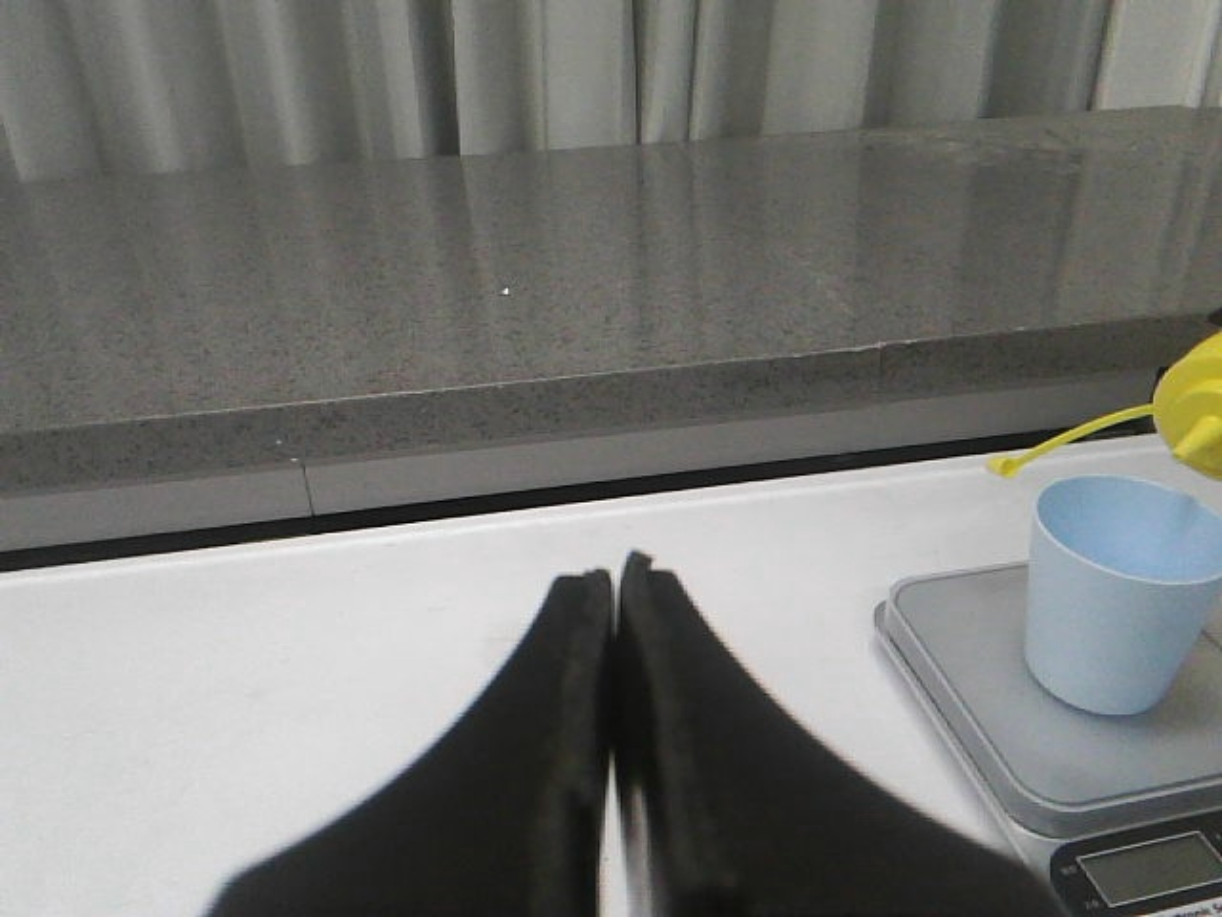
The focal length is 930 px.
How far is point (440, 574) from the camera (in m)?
0.566
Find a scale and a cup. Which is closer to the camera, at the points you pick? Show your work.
Scale: at (1104, 801), depth ≈ 37.0 cm
Cup: at (1127, 553), depth ≈ 41.2 cm
Compare the depths: 37.0 < 41.2
Closer: scale
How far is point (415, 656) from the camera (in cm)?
50.4
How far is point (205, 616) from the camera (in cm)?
53.8
